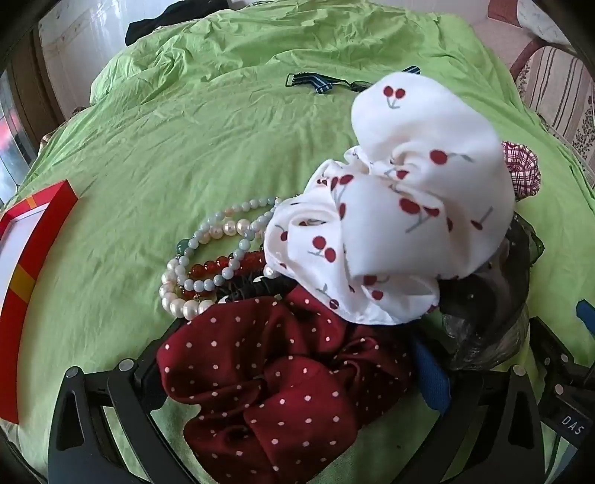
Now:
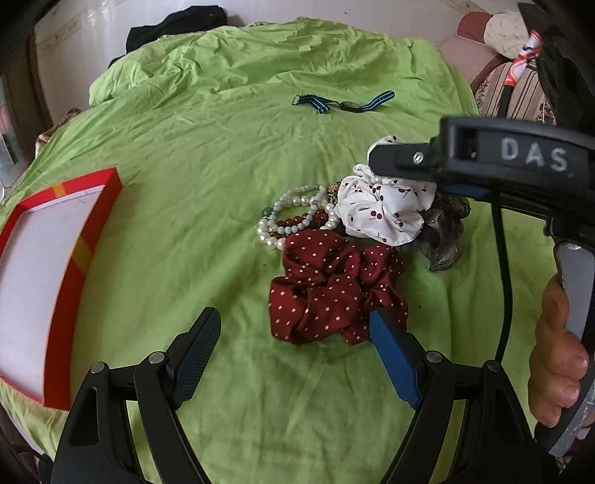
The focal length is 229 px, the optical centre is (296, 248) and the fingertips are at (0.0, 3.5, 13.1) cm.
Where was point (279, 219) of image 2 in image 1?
[195, 261]
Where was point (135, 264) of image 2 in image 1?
[54, 304]
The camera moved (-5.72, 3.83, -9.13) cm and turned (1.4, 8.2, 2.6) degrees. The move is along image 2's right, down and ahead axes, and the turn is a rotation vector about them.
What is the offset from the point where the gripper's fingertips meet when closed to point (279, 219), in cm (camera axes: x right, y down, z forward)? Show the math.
In image 1: (195, 261)
Lens distortion: small
Without the rotation = (195, 261) rotated by (-1.4, -8.2, -2.6) degrees = (154, 274)
Parallax in x = 154 − 279 = -125 px
Pixels from centre = 154 − 296 = -142 px
Depth = (focal length × move right − pixels from centre × move ahead) / parallax = (229 × (-5.72) − (-142) × (-9.13)) / (-125) = (-1309.88 − 1296.46) / (-125) = -2606.34 / (-125) = 20.9 cm
Right of the camera = (x − centre x) × depth / focal length = (279 − 296) × 20.9 / 229 = -1.6 cm
Down from the camera = (y − centre y) × depth / focal length = (219 − 248) × 20.9 / 229 = -2.6 cm
Offset = (right, down, depth) − fingertips = (-1.6, -2.6, 20.9) − (0.0, 3.5, 13.1) = (-1.6, -6.1, 7.8) cm
Between the fingers? no
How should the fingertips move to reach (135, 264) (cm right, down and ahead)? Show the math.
In image 1: (54, 304)
Lens distortion: too large to triangulate
Depth by eye ≈ 15.8 cm
Right of the camera ≈ -13.6 cm
Down from the camera ≈ 1.3 cm
Offset = (right, down, depth) − fingertips = (-13.6, 1.3, 15.8) − (0.0, 3.5, 13.1) = (-13.6, -2.2, 2.7) cm
Between the fingers? no
